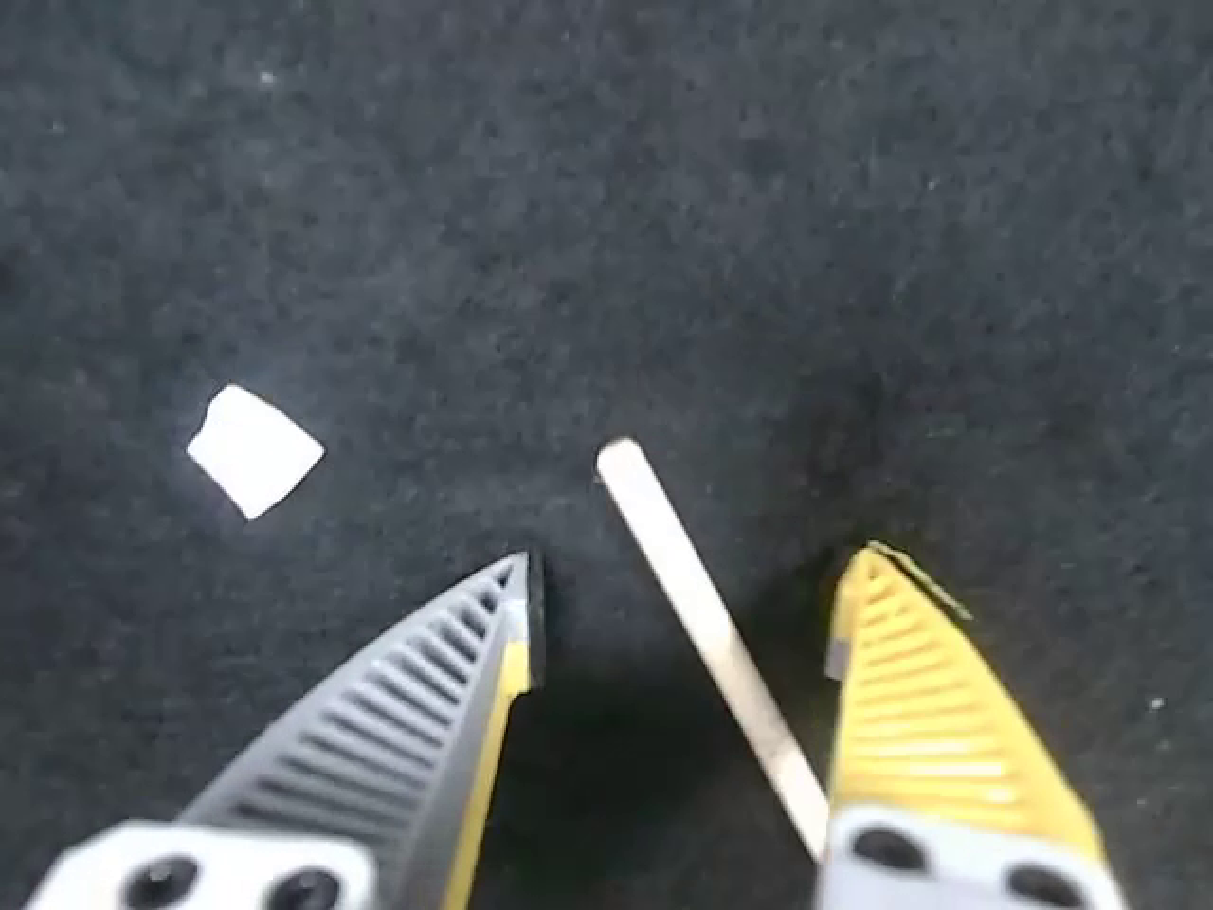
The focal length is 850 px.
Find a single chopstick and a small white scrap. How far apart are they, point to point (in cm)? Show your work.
Single chopstick: at (706, 628), depth ≈ 12.1 cm
Small white scrap: at (256, 454), depth ≈ 11.1 cm
Offset across the image ≈ 6.4 cm
Depth offset = 12.1 − 11.1 = 1.0 cm
Straight-line distance = √(offset across the image² + depth offset²) = √(6.4² + 1.0²) = 6.5 cm
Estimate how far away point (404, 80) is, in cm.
10.0
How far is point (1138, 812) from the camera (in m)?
0.136
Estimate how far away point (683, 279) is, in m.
0.107
